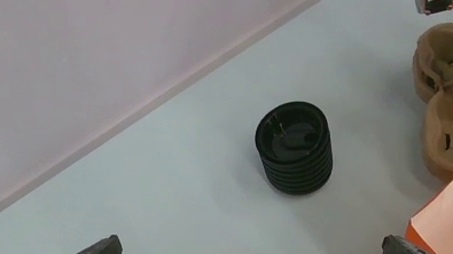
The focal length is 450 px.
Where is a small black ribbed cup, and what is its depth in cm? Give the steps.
Location: (293, 134)
Edge pixels: (284, 104), (306, 194)
Apparent span = √((306 - 284)² + (194 - 104)²) = 93 px
Real span ≈ 11.7 cm
Distance = focal length · real span / apparent span = 450 · 11.7 / 93 = 56.6 cm
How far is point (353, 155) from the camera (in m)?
0.607
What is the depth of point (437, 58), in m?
0.574
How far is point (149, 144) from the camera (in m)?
0.690
